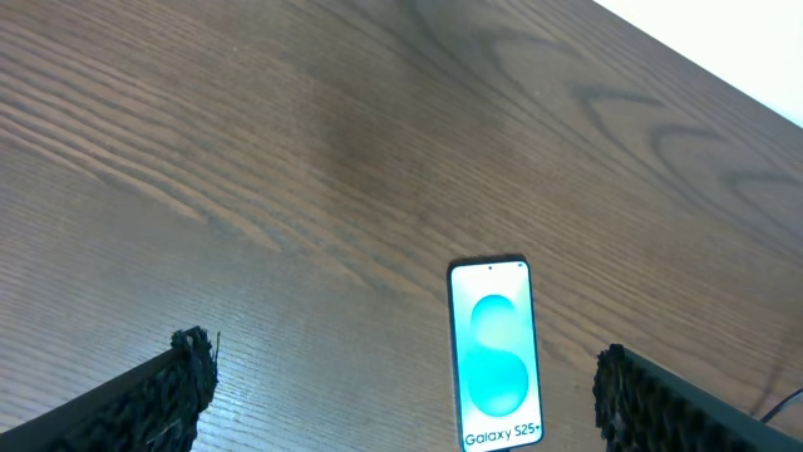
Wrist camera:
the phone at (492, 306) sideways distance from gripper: Right 7.6 centimeters.
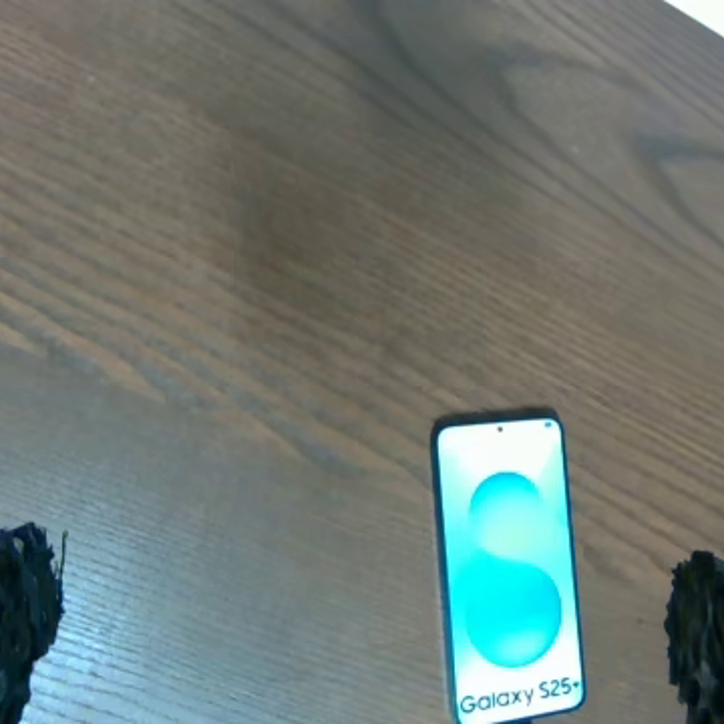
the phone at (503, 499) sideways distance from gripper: Right 7.6 centimeters.
